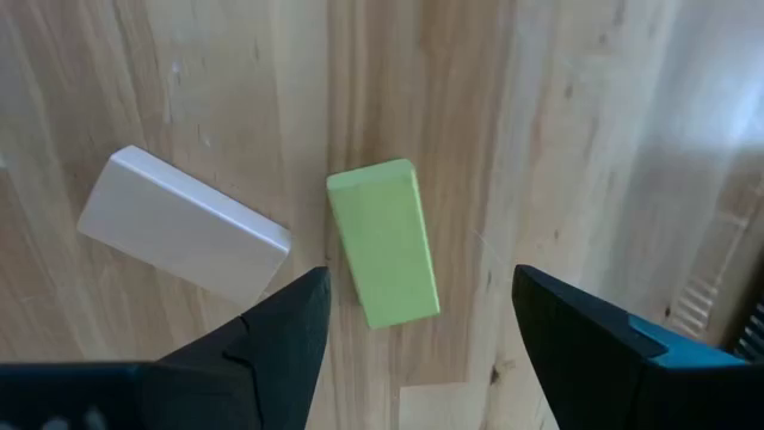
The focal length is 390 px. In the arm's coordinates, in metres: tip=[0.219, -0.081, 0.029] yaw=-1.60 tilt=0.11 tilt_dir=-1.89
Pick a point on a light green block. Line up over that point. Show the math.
Light green block: at (384, 259)
Where the gripper would land: (410, 238)
Error right in the image ≈ -0.010 m
Error up in the image ≈ -0.008 m
Image right, in the arm's axes = (cos(yaw), sin(yaw)) = (cos(-1.60), sin(-1.60)) = (-0.029, -1.000)
Image up, in the arm's axes = (-sin(yaw), cos(yaw)) = (1.000, -0.029)
Move = error right × image right + error up × image up = -0.010 × (-0.029, -1.000) + (-0.008) × (1.000, -0.029) = (-0.008, 0.010) m
New position = tip + move = (0.219, -0.081) + (-0.008, 0.010) = (0.211, -0.071) m
Distance to move = √((-0.008)² + 0.010²) = 0.013 m
Lined up before moving (within 0.02 m)? 0.013 < 0.02, so yes
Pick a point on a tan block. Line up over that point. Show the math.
Tan block: at (185, 240)
Where the gripper would land: (410, 238)
Error right in the image ≈ -0.079 m
Error up in the image ≈ 0.000 m
Image right, in the arm's axes = (cos(yaw), sin(yaw)) = (cos(-1.60), sin(-1.60)) = (-0.029, -1.000)
Image up, in the arm's axes = (-sin(yaw), cos(yaw)) = (1.000, -0.029)
Move = error right × image right + error up × image up = -0.079 × (-0.029, -1.000) + 0.000 × (1.000, -0.029) = (0.002, 0.079) m
New position = tip + move = (0.219, -0.081) + (0.002, 0.079) = (0.221, -0.002) m
Distance to move = √(0.002² + 0.079²) = 0.079 m
Lined up before moving (within 0.02 m)? 0.079 ≥ 0.02, so no
